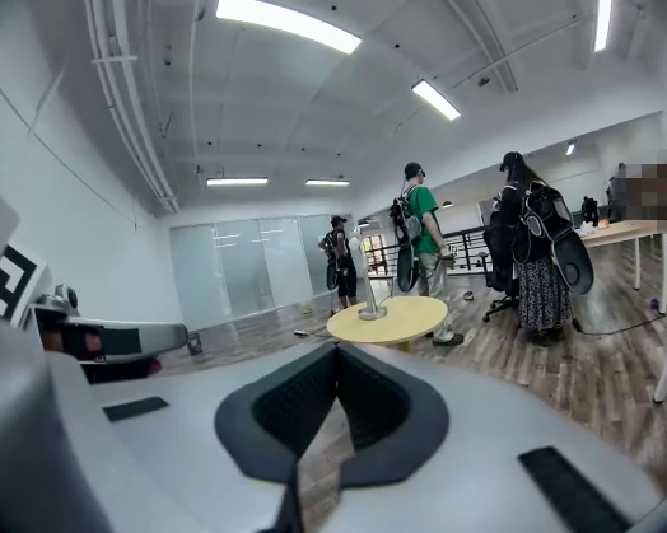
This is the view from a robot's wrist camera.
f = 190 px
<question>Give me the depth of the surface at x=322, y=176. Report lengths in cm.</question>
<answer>Roughly 529.6 cm from the viewpoint.</answer>
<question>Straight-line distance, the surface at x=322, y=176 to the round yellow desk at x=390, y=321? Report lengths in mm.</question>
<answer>Straight line: 5358 mm.</answer>
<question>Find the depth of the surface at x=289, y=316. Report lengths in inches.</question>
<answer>158.6 in.</answer>
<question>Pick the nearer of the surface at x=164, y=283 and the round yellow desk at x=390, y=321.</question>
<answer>It's the round yellow desk at x=390, y=321.</answer>
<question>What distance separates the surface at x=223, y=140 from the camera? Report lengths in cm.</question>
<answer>About 314.0 cm.</answer>
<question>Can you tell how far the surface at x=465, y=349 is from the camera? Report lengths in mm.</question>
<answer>Close to 1480 mm.</answer>
